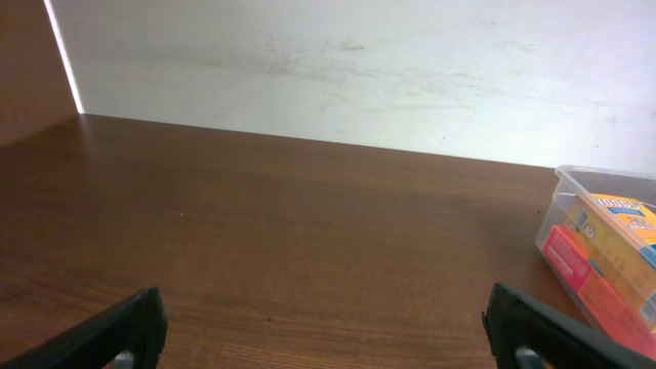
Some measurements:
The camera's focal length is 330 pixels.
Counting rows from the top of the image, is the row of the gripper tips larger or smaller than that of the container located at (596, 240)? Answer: Larger
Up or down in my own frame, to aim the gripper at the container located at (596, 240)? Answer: Down
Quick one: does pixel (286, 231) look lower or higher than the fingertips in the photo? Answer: Higher
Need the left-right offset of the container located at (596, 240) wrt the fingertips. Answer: 26.0 centimetres right
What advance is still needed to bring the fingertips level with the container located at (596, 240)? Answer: Roughly 19.6 centimetres
